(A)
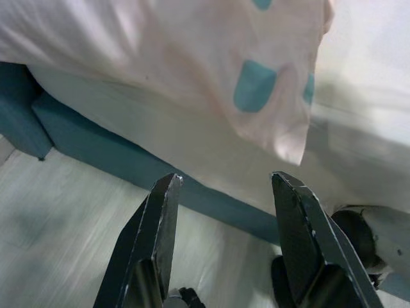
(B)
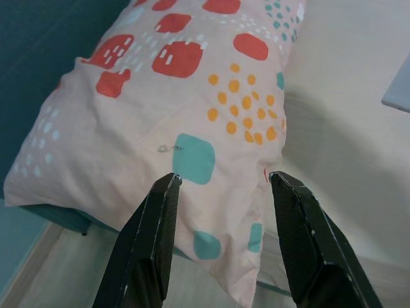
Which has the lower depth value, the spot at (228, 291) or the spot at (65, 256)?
the spot at (228, 291)
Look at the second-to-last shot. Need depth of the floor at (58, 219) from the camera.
about 23.7 inches
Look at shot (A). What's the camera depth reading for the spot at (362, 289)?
about 2.4 inches
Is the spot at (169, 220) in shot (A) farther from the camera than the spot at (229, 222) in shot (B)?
no
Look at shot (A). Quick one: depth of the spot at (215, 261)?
about 24.5 inches
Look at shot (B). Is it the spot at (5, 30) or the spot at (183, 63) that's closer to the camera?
the spot at (183, 63)
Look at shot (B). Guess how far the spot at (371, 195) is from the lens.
about 13.2 inches
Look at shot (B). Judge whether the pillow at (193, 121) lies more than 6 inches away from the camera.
yes
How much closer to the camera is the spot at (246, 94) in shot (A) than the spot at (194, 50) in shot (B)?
4.3 inches
